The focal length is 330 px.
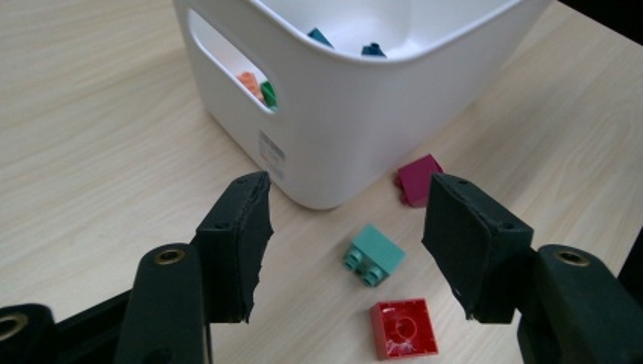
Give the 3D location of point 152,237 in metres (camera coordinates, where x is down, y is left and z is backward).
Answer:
(0.038, 0.116, -0.225)

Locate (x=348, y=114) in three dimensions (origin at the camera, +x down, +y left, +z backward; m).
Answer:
(-0.031, -0.012, -0.150)

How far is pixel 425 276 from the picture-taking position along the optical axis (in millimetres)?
235

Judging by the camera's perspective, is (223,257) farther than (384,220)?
No

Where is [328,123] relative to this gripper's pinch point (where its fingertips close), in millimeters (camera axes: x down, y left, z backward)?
(-35, 6, -44)

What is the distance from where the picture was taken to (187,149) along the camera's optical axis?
0.266 metres

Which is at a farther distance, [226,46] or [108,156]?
[226,46]

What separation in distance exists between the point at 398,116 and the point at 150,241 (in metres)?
0.181

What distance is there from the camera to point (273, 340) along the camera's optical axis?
20.2 centimetres

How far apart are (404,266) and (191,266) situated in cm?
19.7

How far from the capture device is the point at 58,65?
0.968ft

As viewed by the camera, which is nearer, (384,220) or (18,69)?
(384,220)

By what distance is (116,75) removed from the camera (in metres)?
0.298

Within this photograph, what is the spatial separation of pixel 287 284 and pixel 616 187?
0.316m

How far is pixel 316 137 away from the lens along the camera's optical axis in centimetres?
17.0

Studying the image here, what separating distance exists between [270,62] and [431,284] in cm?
18.2

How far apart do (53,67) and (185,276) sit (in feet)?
1.110

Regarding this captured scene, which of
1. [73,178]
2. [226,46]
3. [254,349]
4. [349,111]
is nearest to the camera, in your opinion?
[349,111]

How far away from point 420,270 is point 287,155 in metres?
0.129

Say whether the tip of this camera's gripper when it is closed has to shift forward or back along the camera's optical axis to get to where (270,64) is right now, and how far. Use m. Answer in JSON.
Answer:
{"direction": "forward", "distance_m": 0.039}

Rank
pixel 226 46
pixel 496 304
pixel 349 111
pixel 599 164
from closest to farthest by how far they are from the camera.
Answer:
pixel 496 304, pixel 349 111, pixel 226 46, pixel 599 164

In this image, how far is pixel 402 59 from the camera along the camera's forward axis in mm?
126

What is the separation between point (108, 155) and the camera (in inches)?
10.02

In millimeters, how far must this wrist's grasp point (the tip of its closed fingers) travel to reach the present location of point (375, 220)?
146

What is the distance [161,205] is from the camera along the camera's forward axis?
0.782ft

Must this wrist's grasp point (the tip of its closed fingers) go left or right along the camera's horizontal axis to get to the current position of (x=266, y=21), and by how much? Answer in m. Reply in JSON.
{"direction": "left", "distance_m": 0.032}

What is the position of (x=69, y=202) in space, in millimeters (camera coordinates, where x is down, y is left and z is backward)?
(14, 179, -231)
